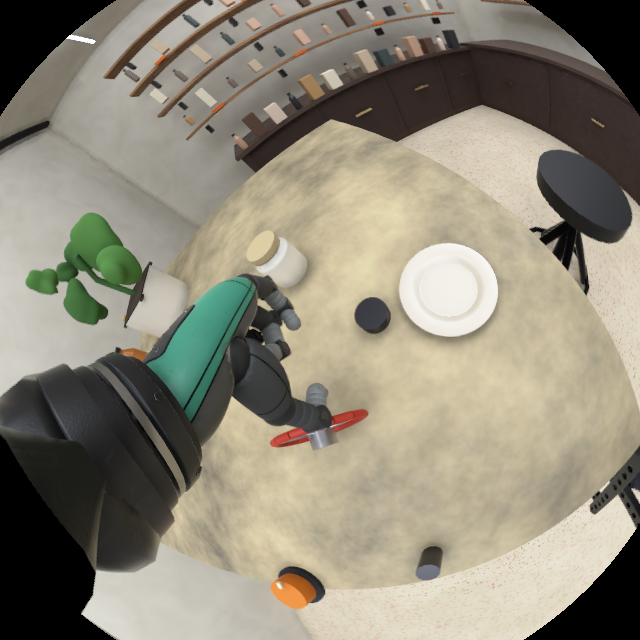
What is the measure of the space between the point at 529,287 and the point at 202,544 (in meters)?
0.975

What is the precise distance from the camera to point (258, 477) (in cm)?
37.0

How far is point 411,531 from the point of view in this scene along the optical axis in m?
0.212

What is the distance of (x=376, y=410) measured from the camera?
31.4 centimetres

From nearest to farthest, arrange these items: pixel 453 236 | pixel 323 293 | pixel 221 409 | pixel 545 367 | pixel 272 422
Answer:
pixel 221 409 → pixel 272 422 → pixel 545 367 → pixel 453 236 → pixel 323 293

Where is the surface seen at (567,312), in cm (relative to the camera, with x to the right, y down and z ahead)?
(36.7, -1.1, 19.5)

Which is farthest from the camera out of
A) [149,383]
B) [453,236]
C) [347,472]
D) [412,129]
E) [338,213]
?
[412,129]

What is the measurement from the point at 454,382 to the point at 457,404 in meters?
0.031

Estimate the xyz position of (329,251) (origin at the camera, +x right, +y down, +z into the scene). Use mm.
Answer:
(20, -144, 467)

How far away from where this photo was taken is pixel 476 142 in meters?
1.282

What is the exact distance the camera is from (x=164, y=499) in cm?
4.0

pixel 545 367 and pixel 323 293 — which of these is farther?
pixel 323 293

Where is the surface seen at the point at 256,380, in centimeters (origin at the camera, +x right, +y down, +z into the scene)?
(-2.8, 2.7, 9.6)

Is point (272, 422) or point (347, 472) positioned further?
point (347, 472)

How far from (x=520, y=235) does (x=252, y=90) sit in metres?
3.044

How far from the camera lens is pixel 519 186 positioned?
100.3 cm

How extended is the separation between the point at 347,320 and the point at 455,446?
0.266 m

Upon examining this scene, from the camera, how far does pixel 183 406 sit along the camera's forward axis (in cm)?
6.2

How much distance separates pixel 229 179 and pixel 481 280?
320.2 cm

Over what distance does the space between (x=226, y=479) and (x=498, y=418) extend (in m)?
0.544

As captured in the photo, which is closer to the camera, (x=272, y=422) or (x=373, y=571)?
(x=272, y=422)

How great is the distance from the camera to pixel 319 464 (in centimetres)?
32.4

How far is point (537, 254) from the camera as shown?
0.792 ft
